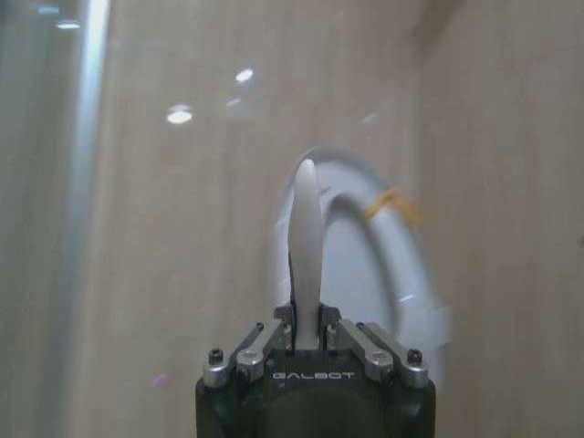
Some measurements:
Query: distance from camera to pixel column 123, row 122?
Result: 825 mm.
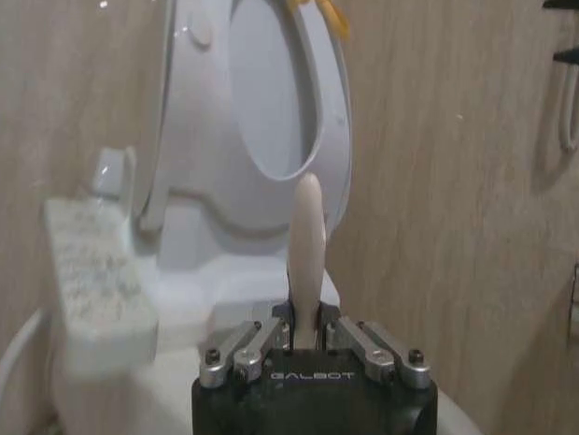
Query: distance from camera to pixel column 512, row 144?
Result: 684 mm.
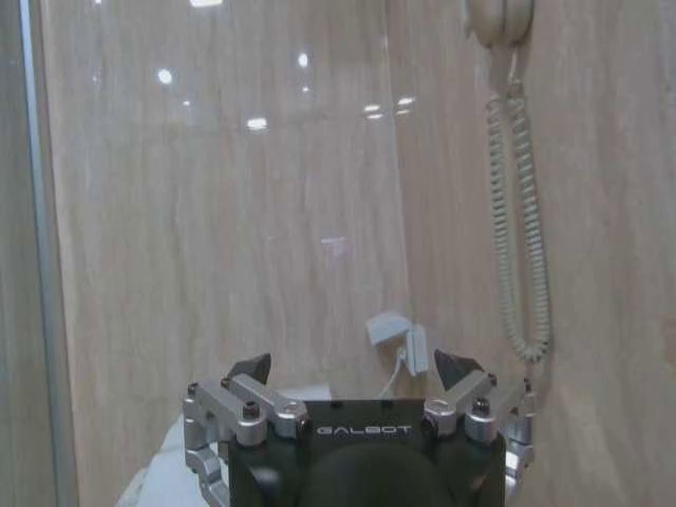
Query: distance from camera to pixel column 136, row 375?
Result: 1065 mm.
